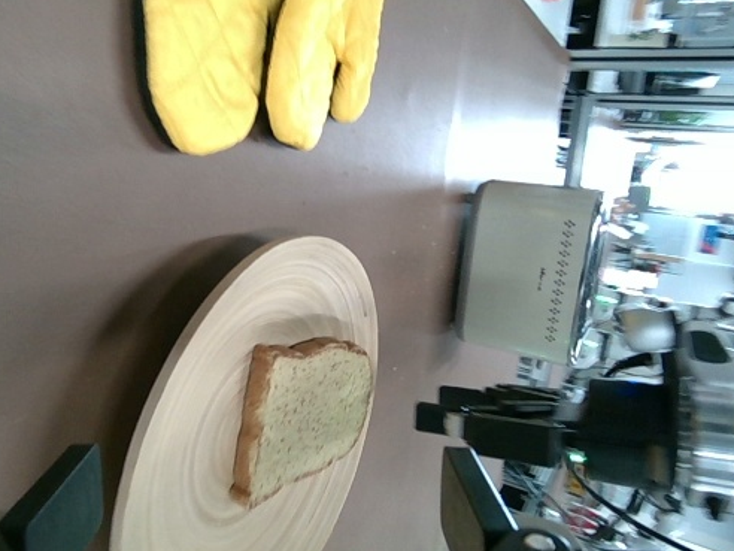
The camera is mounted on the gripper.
the bread at pixel (308,397) L/R of the jaws ... right
fingertip advance needed to reach the bread at pixel (308,397) ... 11.0 in
